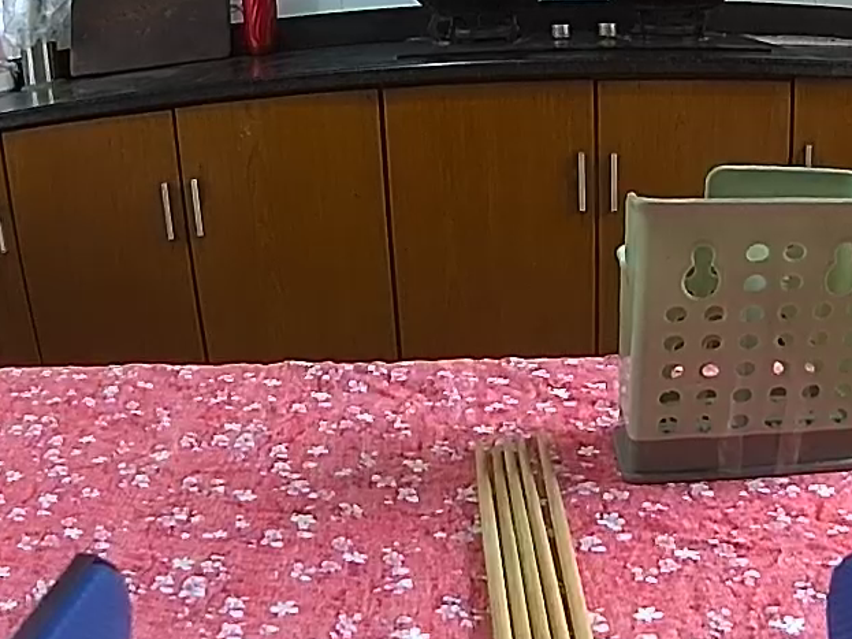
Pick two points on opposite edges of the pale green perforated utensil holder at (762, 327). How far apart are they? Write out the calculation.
Physical size ≈ 15.6 cm
Opposite edges: (754, 476), (768, 166)
Size in pixels = √((768 - 754)² + (476 - 166)²) = 310 px
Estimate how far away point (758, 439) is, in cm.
39.6
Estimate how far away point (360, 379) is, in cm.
52.1
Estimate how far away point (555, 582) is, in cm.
32.9
